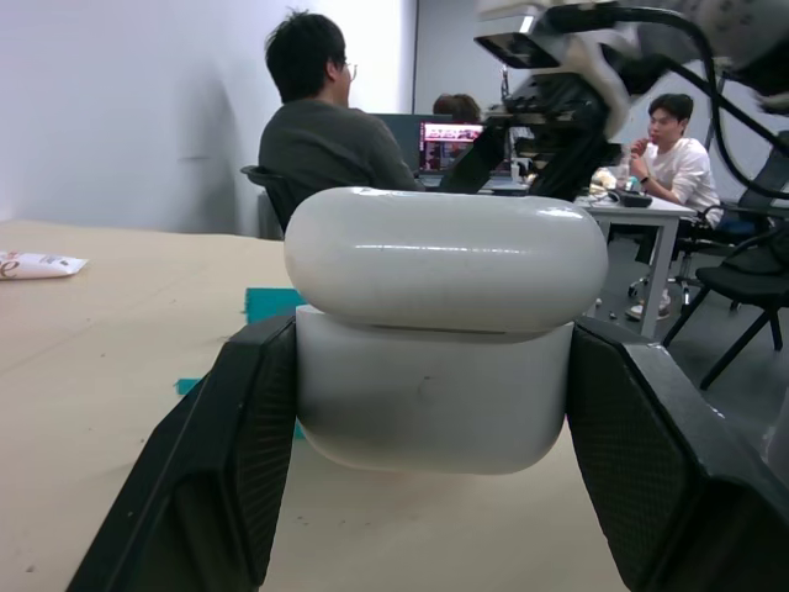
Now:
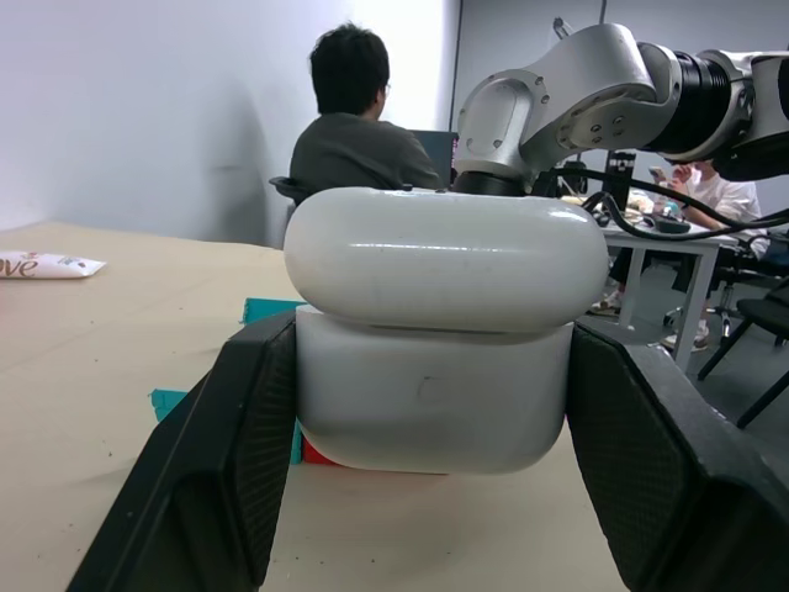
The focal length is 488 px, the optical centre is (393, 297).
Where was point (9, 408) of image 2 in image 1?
[26, 406]
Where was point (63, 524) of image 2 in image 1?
hidden
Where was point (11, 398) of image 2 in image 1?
[25, 397]
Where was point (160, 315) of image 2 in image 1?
[155, 308]
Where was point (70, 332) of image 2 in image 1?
[68, 330]
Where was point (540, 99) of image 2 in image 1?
moved
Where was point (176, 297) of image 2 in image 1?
[167, 291]
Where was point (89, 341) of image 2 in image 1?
[89, 337]
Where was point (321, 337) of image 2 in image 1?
moved
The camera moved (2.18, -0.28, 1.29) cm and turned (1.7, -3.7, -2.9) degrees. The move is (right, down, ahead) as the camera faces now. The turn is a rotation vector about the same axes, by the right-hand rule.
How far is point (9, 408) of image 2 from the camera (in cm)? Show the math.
Same point in image 1: (26, 406)
Lens distortion: too large to triangulate
Depth ≈ 25.7 cm
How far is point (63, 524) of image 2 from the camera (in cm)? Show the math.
Same point in image 1: hidden, so can't triangulate
Depth ≈ 18.3 cm
